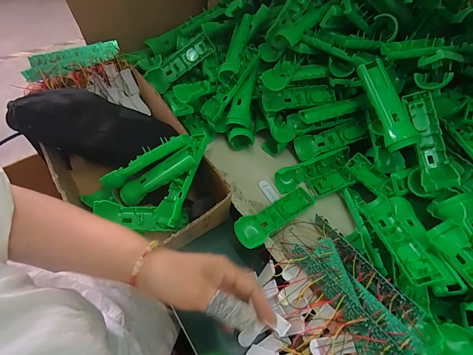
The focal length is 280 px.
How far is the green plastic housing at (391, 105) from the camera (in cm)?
46.0
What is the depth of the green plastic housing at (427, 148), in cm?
45.1
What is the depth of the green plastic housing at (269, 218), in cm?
47.9
